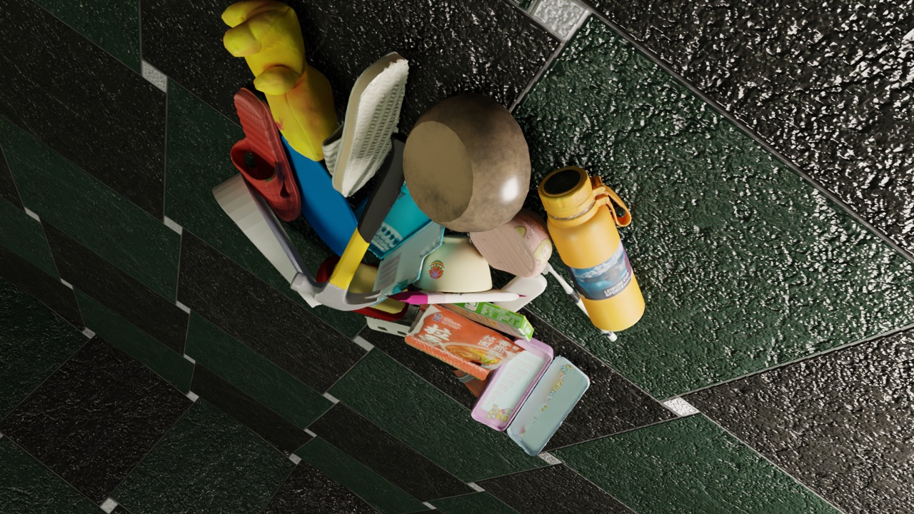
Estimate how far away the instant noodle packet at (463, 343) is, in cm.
105.8
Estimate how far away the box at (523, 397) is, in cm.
115.5
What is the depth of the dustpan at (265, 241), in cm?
110.4
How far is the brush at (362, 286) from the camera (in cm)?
111.3
